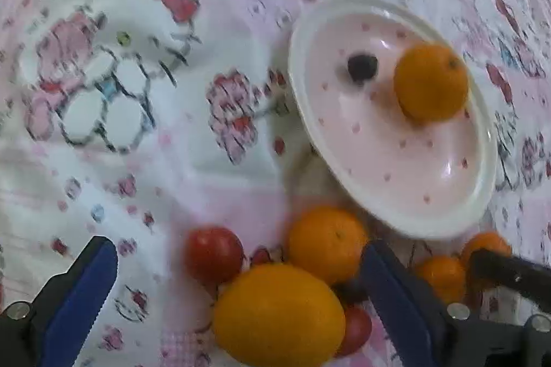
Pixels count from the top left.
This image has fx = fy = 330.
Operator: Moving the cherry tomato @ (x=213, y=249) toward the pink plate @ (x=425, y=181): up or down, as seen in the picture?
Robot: Up.
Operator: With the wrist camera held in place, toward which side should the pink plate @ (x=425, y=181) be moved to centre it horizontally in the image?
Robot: Left.
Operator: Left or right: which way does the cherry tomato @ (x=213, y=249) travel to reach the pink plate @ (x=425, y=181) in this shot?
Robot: Right.
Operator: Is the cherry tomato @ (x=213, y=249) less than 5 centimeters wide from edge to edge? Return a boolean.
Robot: True
